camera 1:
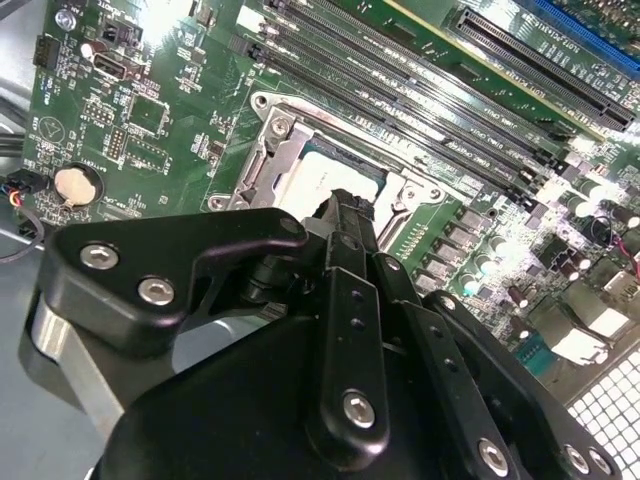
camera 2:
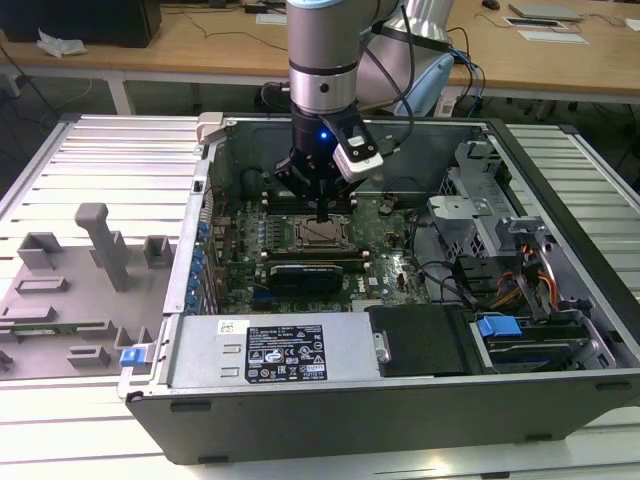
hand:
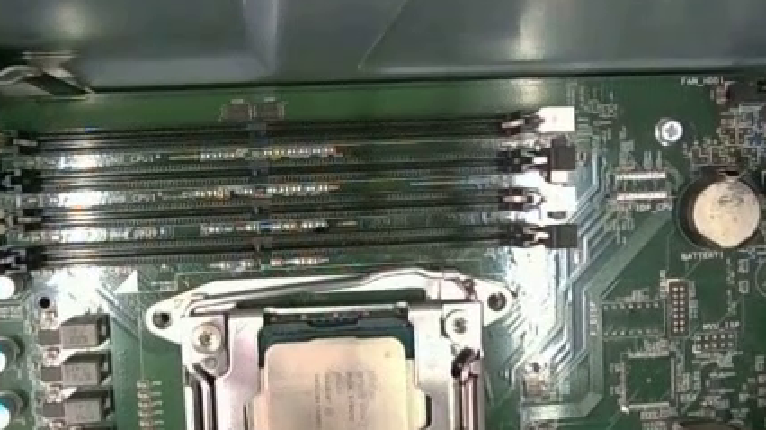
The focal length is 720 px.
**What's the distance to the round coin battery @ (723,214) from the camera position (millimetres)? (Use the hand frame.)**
Roughly 200 mm.

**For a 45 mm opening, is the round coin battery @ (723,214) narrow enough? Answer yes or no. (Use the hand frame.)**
Yes.

